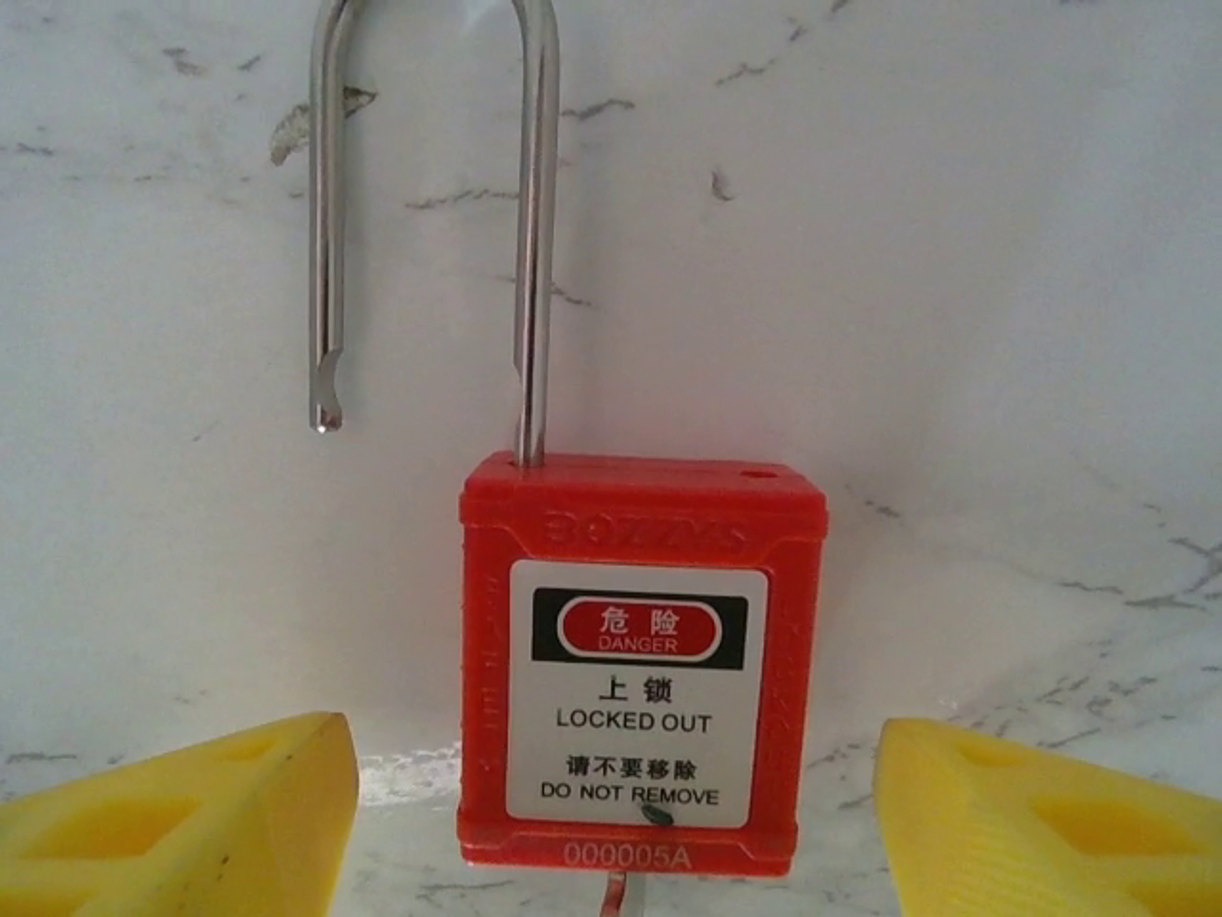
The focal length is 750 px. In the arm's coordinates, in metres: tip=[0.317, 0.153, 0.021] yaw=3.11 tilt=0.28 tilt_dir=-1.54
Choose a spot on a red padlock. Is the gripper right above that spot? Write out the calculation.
Red padlock: pixel (640, 669)
Going straight down, the gripper lands at: (615, 755)
Error right in the image ≈ 0.002 m
Error up in the image ≈ 0.016 m
Image right, in the arm's axes = (cos(yaw), sin(yaw)) = (cos(3.11), sin(3.11)) = (-1.000, 0.032)
Image up, in the arm's axes = (-sin(yaw), cos(yaw)) = (-0.032, -1.000)
Move = error right · image right + error up · image up = 0.002 · (-1.000, 0.032) + 0.016 · (-0.032, -1.000) = (-0.003, -0.016) m
Target = tip + move = (0.317, 0.153) + (-0.003, -0.016) = (0.314, 0.137) m
Length of the move = √((-0.003)² + (-0.016)²) = 0.016 m
Lined up (within 0.02 m)? 0.016 < 0.02, so yes
